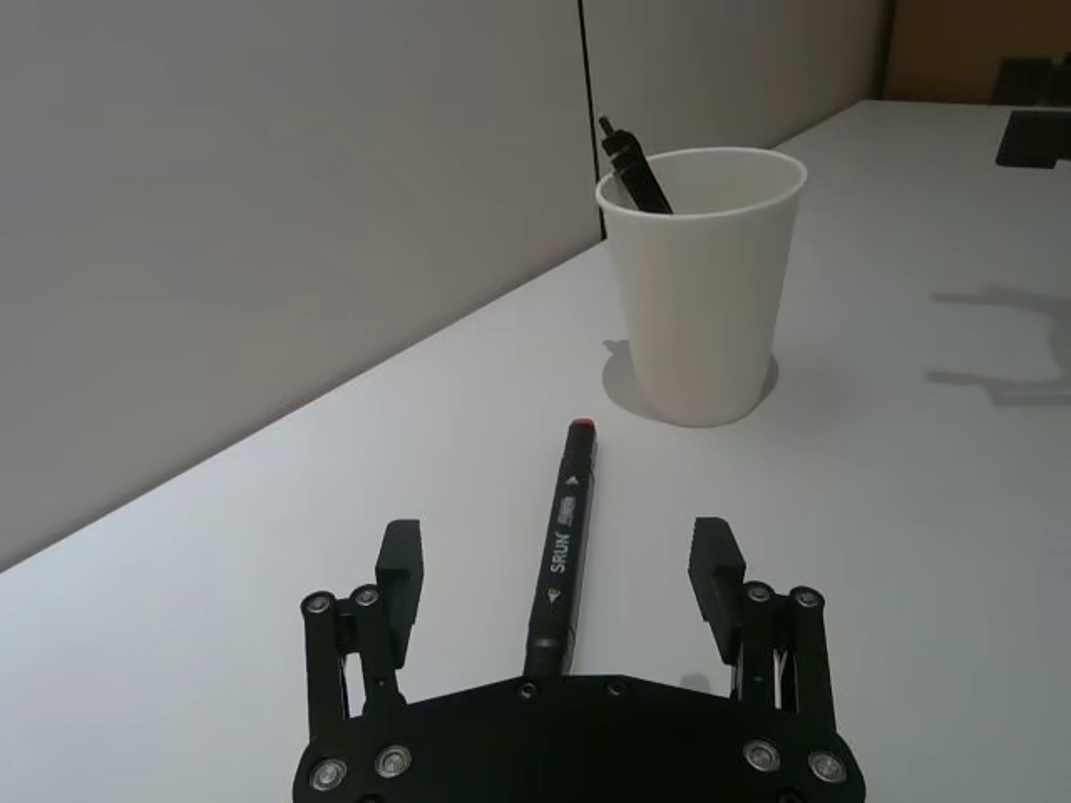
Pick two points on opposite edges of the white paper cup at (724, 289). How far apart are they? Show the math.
Actual span ~ 13.0 cm
Endpoints: (693, 149), (751, 408)
Span in the image = sqrt((751 - 693)**2 + (408 - 149)**2) = 265 px
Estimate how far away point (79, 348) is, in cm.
31.1
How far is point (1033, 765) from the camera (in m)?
0.187
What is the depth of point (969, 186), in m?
0.515
